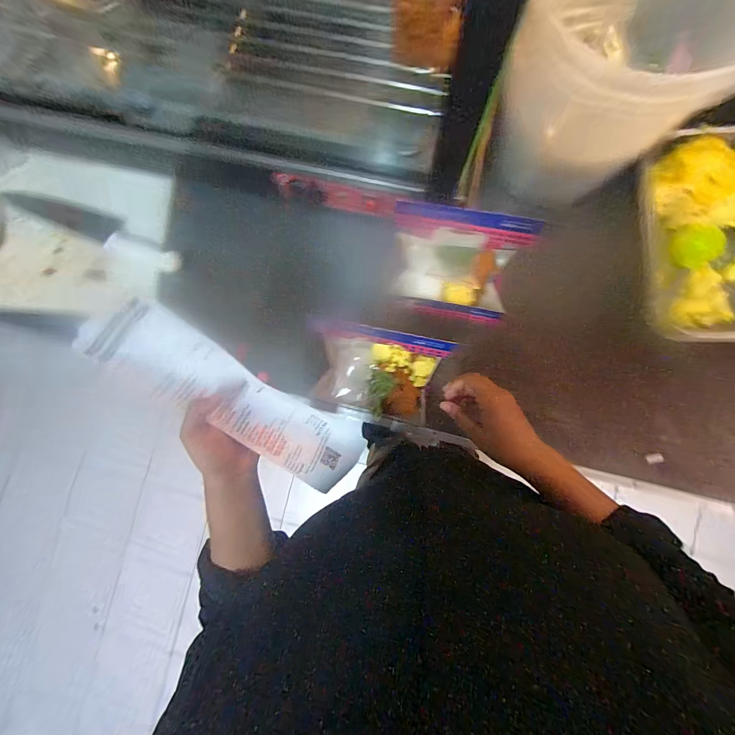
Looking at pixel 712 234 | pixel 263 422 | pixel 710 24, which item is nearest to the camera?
pixel 263 422

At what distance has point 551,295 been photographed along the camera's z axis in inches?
22.35

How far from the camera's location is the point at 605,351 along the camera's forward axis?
0.54 m

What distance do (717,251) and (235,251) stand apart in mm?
729

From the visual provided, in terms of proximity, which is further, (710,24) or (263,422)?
(710,24)

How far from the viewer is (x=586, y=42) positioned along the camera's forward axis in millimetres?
433

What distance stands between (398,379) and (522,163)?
15.00 inches

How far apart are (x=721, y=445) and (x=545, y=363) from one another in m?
0.26

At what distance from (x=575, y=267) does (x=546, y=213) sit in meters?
0.10

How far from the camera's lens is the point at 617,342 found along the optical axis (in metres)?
0.53

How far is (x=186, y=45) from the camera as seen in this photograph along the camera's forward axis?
484 millimetres

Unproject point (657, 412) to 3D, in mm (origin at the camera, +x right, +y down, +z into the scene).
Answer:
(447, 70, 513)

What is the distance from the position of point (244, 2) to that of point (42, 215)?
53.1 centimetres

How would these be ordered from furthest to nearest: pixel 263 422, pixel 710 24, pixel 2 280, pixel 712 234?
pixel 2 280
pixel 712 234
pixel 710 24
pixel 263 422

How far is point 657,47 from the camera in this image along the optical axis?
1.408 ft

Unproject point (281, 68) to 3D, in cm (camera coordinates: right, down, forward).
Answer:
(-11.7, -40.7, 45.3)

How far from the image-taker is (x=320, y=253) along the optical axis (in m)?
0.55

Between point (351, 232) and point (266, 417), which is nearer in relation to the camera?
point (266, 417)

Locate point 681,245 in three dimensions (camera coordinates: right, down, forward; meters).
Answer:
(0.446, -0.173, 0.473)

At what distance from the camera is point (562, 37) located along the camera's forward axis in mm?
438

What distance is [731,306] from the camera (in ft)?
1.59

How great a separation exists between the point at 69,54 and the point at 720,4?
0.90 m
